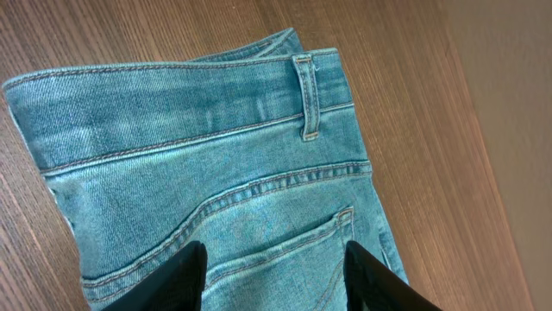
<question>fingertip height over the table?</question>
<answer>I'd estimate 10.0 cm.</answer>
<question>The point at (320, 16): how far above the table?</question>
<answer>Its height is 0.0 cm.</answer>
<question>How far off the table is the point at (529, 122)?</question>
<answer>Its height is 5.2 cm.</answer>
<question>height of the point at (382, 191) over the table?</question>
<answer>Its height is 0.0 cm.</answer>
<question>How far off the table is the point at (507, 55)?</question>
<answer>It's 5.0 cm up.</answer>
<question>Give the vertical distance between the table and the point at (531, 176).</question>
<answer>Its height is 4.0 cm.</answer>
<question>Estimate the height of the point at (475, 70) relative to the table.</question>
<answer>Its height is 1.5 cm.</answer>
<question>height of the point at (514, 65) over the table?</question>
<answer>It's 5.3 cm up.</answer>
